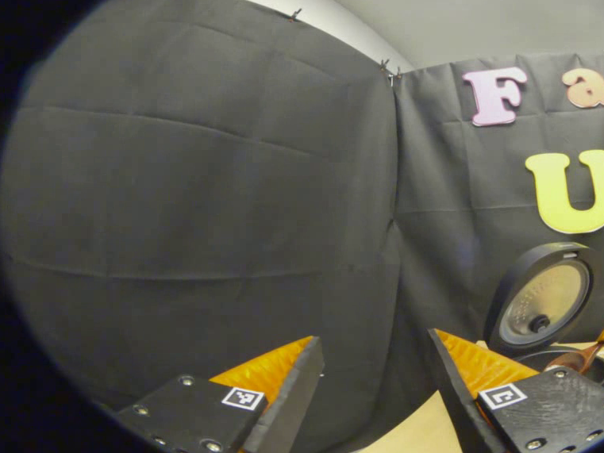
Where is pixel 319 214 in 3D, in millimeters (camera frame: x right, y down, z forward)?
(55, -43, 806)

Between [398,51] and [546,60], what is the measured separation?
7.623 feet

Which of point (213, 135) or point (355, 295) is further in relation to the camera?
point (355, 295)

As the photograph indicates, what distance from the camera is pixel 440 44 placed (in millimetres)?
1831

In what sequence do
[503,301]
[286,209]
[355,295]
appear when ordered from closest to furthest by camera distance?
[503,301] < [286,209] < [355,295]

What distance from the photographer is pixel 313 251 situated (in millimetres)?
781

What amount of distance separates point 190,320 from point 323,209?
55.2 centimetres

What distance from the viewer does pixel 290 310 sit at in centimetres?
70.9

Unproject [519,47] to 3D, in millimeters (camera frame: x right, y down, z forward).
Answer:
(2070, -2159, 1226)

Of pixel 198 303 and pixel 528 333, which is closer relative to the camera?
pixel 528 333

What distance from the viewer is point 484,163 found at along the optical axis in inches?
30.41

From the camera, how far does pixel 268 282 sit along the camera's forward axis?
68.1cm

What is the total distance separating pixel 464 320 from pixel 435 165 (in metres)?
0.747

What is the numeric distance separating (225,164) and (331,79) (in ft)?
2.070

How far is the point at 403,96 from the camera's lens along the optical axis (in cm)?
107.3

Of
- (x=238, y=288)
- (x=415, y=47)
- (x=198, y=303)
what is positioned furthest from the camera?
(x=415, y=47)

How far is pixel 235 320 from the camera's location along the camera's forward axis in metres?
0.610

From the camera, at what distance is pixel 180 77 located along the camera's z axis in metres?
0.528

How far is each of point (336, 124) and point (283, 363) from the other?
927 millimetres

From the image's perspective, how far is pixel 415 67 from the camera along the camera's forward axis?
2407 mm

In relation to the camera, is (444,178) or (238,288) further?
(444,178)

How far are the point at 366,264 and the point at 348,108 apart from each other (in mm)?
720

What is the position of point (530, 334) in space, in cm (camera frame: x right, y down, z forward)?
(45.0, 28.3, 32.4)
